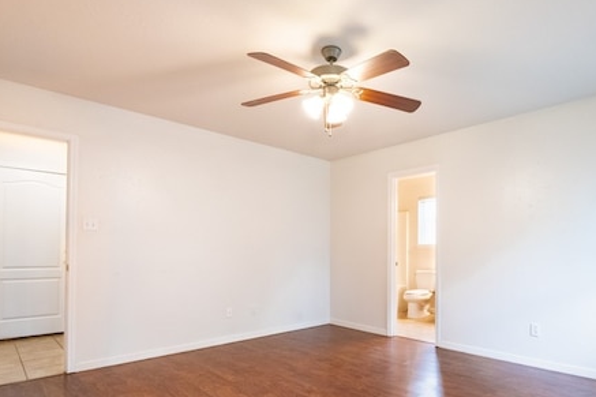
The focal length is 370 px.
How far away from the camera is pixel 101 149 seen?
156 inches

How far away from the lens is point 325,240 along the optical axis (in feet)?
18.8

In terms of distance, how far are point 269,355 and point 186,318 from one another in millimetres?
1050

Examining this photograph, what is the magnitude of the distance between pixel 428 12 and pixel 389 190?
116 inches

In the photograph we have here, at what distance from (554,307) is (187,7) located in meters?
3.84

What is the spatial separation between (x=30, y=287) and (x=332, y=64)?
16.4 ft

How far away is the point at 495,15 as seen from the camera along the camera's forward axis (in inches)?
85.0

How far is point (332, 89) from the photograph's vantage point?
101 inches

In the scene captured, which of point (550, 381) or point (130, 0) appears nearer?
point (130, 0)

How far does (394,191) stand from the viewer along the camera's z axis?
4923 mm

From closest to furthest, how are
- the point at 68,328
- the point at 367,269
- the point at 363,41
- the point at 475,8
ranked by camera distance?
the point at 475,8 → the point at 363,41 → the point at 68,328 → the point at 367,269

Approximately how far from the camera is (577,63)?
2615 millimetres

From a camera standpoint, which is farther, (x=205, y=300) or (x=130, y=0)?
(x=205, y=300)

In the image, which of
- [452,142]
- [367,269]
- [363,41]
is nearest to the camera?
[363,41]

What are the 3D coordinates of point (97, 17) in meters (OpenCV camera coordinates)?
(-1.18, -1.08, 2.51)

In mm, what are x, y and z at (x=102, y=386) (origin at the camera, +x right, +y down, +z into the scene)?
(-1600, 1584, 3188)

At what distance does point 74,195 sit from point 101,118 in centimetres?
81

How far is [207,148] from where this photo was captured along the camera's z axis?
4.66m

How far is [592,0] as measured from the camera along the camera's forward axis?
1971mm

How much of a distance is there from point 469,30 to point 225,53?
1659mm

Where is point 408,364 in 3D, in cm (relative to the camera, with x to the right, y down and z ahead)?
(112, 168, 349)

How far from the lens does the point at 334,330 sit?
507 centimetres

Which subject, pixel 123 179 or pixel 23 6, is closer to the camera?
pixel 23 6
